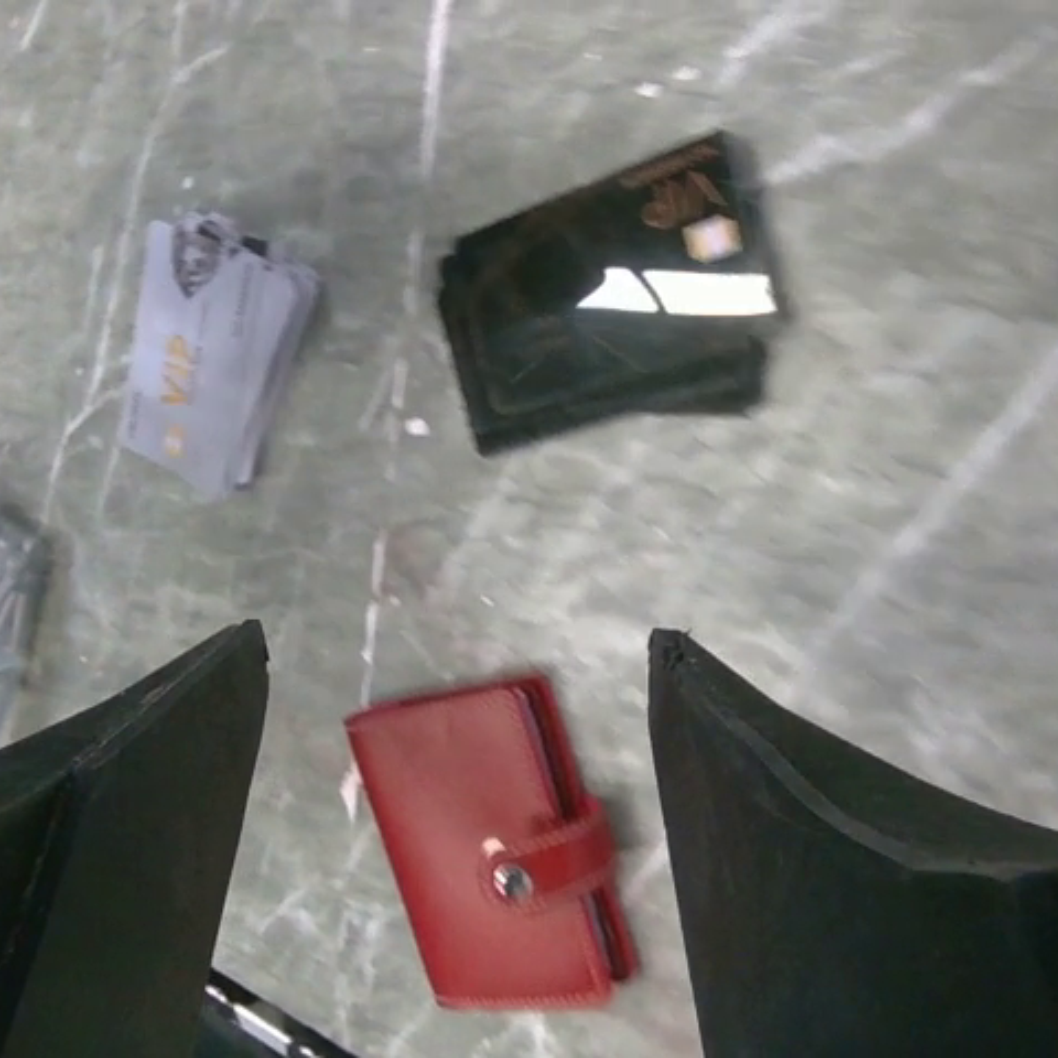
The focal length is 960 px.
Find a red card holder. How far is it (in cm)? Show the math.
Location: (486, 810)
Edges: (448, 692), (552, 1006)
Size in pixels = √((552 − 448)² + (1006 − 692)²) = 331 px
Real size ≈ 10.7 cm
Distance from the camera = focal length × real size / size in pixels = 960 × 10.7 / 331 = 31.0 cm
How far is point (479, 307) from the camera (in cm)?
28.4
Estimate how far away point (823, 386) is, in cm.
25.0
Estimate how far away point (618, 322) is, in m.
0.26
